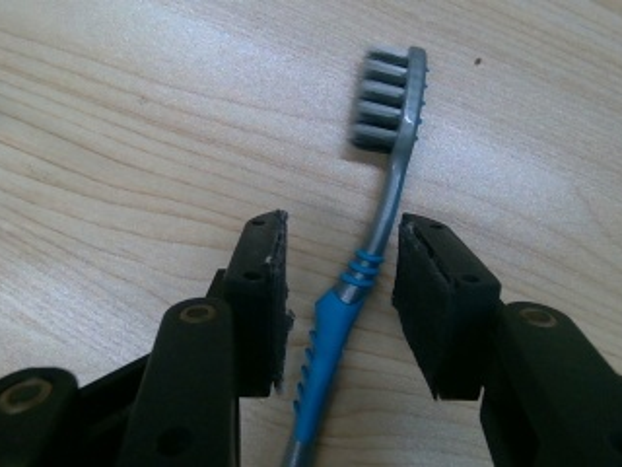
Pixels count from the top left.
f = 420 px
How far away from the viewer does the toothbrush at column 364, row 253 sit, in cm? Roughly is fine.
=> ~11 cm
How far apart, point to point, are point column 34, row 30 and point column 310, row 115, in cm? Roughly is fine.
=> ~8 cm
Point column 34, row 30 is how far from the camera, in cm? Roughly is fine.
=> ~12 cm
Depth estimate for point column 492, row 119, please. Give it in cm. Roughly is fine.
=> ~12 cm
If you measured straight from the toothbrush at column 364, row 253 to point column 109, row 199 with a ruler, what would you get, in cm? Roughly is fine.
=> ~7 cm
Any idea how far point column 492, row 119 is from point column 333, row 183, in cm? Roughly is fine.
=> ~5 cm
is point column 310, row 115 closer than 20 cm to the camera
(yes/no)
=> yes
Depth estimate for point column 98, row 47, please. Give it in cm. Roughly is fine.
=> ~12 cm
